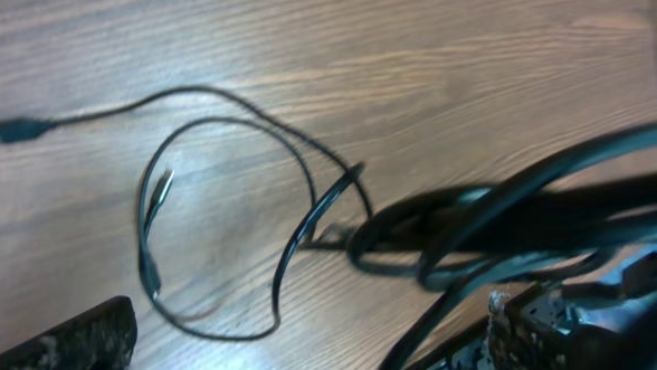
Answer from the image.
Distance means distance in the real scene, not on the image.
How far off is pixel (311, 276) from pixel (458, 92)?
30cm

Find the depth of pixel (311, 276).
38cm

Give the depth of pixel (62, 264) relative to the camera.
28cm

Could you estimate how far pixel (458, 92) is from the camera?
47cm

Which one's further back, pixel (348, 331) or pixel (639, 47)?
pixel (639, 47)

From the camera, how far is pixel (219, 87)?
34cm

How far is pixel (523, 330) from where the picture was taken?
8cm

distance pixel (348, 331) and pixel (639, 47)
73cm

